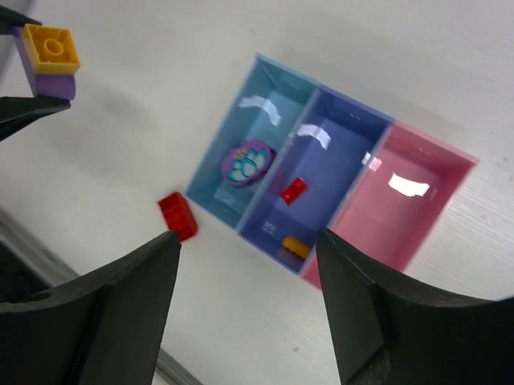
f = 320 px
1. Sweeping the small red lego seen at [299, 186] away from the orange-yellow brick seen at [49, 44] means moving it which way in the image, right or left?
right
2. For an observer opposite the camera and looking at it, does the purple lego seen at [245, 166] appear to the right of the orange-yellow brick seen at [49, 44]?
no
